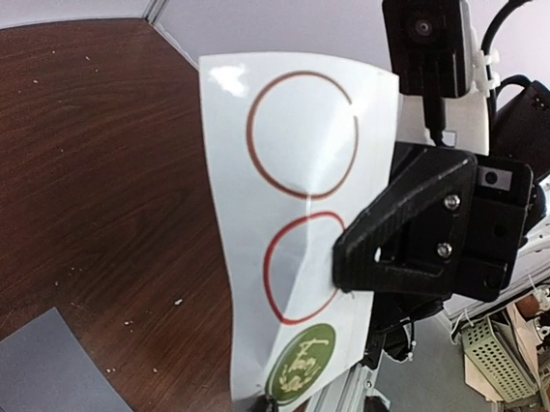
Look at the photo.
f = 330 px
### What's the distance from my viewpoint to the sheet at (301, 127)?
3 inches, roughly.

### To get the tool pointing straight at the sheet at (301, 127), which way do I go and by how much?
Just 0 inches to the left and 3 inches up.

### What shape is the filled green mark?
Oval

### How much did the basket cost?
I can't tell the basket's price from a photo.

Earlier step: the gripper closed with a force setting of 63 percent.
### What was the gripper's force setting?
The gripper's force setting was 63 percent.

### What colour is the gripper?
Black

